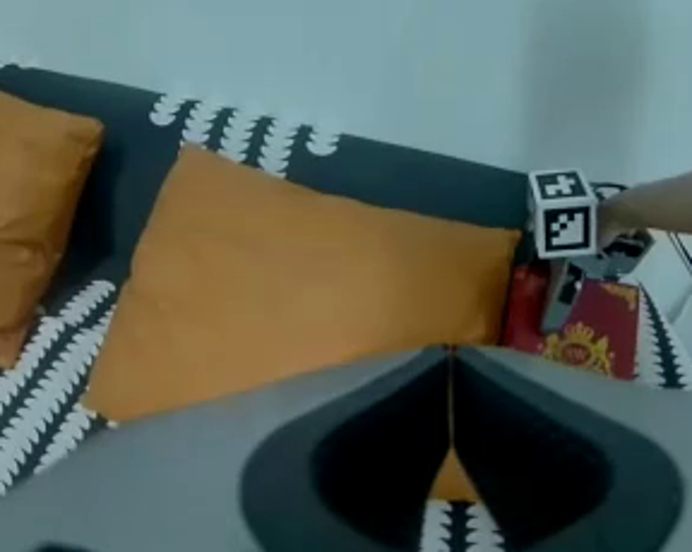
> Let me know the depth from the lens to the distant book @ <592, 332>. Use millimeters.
392 mm
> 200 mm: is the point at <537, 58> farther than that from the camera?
Yep
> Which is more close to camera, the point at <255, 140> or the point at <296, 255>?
The point at <296, 255>
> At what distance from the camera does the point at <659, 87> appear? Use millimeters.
382 mm
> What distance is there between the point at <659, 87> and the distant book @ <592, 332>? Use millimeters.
422 mm
